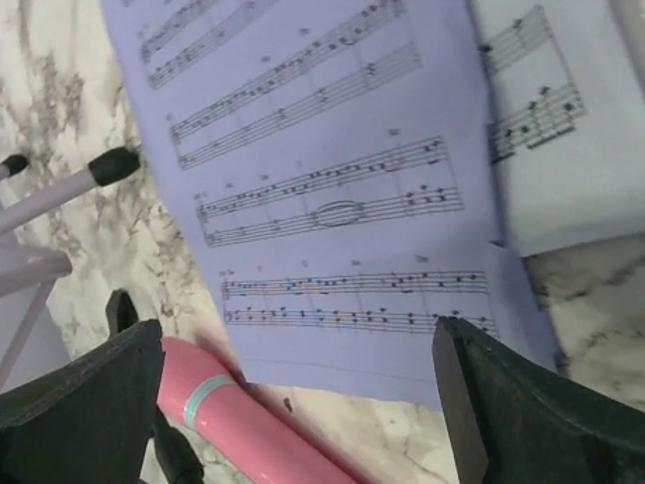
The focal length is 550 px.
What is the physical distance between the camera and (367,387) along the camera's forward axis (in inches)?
9.22

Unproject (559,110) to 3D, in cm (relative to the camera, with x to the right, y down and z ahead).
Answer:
(5.7, -3.1, 13.2)

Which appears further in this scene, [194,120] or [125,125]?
[125,125]

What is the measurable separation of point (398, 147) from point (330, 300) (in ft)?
0.271

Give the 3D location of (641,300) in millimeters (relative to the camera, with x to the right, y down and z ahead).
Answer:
(77, 14, 131)

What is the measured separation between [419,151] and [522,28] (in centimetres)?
4.7

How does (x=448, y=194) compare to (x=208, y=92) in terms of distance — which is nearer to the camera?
(x=448, y=194)

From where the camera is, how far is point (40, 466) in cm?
8.2

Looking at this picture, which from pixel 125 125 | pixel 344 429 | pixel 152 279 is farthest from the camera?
pixel 152 279

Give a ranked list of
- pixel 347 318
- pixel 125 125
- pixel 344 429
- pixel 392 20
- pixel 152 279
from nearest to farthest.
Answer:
1. pixel 392 20
2. pixel 347 318
3. pixel 344 429
4. pixel 125 125
5. pixel 152 279

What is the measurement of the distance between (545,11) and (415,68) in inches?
1.62

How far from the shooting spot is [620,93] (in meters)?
0.120

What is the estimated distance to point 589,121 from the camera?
0.417ft

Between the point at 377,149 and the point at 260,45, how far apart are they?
0.068m

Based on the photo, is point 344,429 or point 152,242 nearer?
point 344,429

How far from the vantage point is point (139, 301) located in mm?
447

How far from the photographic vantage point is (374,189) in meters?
0.190

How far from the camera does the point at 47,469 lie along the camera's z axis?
0.084 meters

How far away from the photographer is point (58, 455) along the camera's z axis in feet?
0.289

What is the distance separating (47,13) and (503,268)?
37.4 cm

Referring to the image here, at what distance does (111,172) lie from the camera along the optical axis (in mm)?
339

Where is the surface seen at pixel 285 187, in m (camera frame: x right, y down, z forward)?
(-0.015, -0.022, 0.230)

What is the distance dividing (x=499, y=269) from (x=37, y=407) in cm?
12.4
